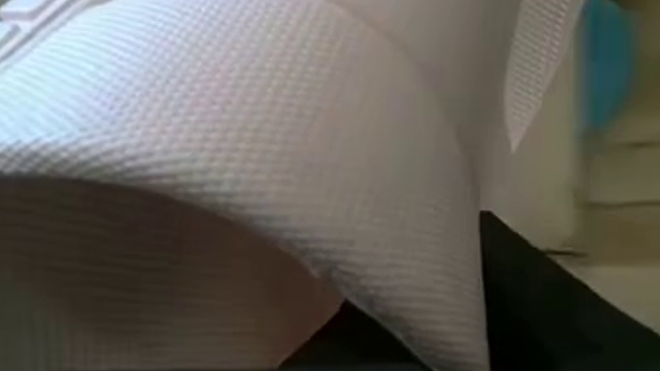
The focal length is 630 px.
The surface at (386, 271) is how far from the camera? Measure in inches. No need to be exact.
3

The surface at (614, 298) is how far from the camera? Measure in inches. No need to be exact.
16

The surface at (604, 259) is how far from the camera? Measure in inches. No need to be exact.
15

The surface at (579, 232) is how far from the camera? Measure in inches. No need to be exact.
15

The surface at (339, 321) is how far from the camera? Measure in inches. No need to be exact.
3

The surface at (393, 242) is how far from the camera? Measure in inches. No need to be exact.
3

